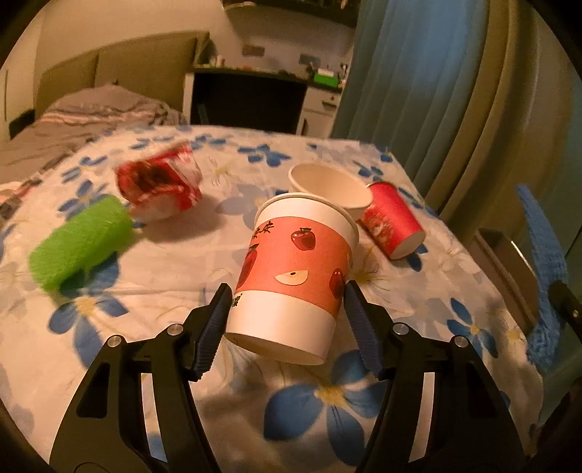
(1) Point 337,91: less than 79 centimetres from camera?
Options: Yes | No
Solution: No
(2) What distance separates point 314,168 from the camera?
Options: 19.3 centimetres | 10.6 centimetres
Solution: 19.3 centimetres
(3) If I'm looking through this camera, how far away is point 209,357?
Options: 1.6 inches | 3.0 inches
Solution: 3.0 inches
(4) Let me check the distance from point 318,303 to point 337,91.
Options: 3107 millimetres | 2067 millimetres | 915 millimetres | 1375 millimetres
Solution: 1375 millimetres
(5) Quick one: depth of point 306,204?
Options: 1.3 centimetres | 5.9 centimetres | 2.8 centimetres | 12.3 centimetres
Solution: 12.3 centimetres
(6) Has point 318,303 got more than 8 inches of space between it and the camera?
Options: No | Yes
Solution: No
